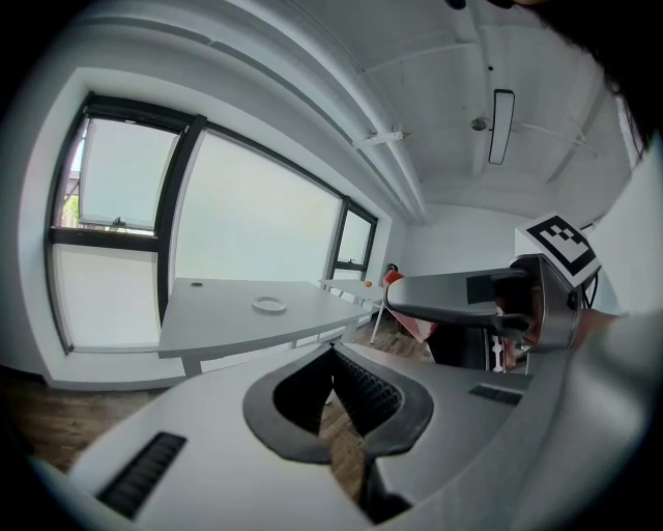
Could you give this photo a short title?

Gripper's view of a bright white room

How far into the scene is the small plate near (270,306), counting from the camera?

63.1 cm

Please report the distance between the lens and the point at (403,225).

282.9 cm

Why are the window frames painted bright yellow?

They aren't yellow; the frames are black.

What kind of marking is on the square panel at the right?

A black-and-white, blocky fiducial-style marker

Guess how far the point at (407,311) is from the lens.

10.6 cm

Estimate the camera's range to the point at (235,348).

35.7 cm

